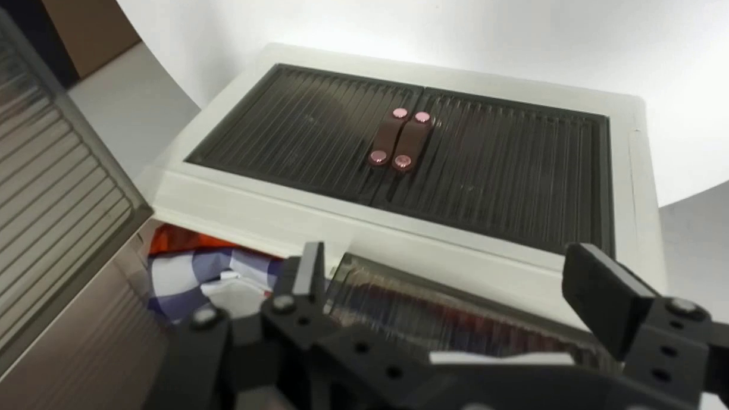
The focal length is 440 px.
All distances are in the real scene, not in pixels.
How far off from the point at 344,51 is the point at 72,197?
1.232ft

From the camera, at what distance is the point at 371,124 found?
1.561 ft

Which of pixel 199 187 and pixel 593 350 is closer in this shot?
pixel 593 350

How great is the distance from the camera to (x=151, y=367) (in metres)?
0.514

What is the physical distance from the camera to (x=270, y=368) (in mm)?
113

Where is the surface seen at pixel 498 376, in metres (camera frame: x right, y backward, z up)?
(0.029, -0.092, -0.037)

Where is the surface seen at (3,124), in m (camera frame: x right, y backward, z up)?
(-0.236, -0.285, 0.052)

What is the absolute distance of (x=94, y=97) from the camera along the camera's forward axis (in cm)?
109.1

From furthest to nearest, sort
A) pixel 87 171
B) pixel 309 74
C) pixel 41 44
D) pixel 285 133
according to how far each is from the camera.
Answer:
pixel 41 44
pixel 309 74
pixel 285 133
pixel 87 171

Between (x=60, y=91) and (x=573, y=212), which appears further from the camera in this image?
(x=573, y=212)

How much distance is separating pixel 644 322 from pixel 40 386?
1.481ft

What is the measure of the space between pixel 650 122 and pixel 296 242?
1.405 feet

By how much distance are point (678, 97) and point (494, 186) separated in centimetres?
25.0

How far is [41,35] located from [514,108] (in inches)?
44.85

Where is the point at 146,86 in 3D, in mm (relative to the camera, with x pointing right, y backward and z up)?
(-561, -1127, 305)

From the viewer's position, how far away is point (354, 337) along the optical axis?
0.094m

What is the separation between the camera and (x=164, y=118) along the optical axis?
103.2 centimetres

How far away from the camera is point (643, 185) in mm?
402

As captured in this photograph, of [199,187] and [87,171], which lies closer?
[87,171]

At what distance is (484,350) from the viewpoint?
317 mm

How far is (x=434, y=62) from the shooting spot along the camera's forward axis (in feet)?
1.813

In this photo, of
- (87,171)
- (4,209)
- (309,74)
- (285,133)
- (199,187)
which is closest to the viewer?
(4,209)

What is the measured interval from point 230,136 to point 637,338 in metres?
0.426
